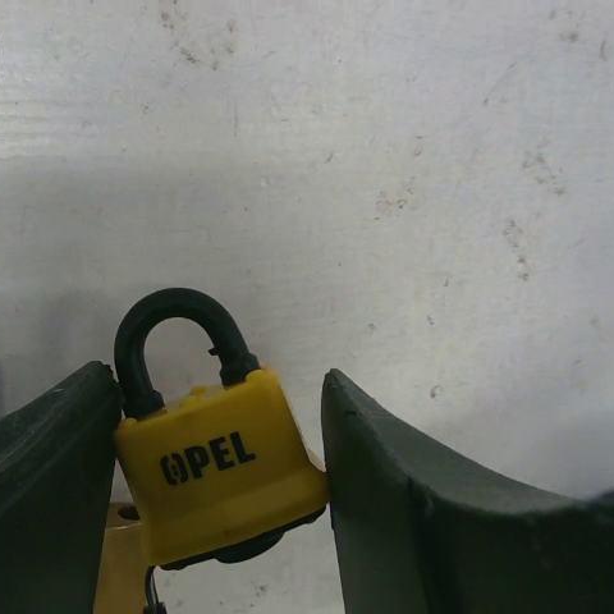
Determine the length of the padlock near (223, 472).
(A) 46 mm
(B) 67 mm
(B)
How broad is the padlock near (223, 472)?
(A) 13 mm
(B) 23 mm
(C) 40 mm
(C)
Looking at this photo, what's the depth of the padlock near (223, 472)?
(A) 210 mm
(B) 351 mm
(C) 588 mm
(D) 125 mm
(D)
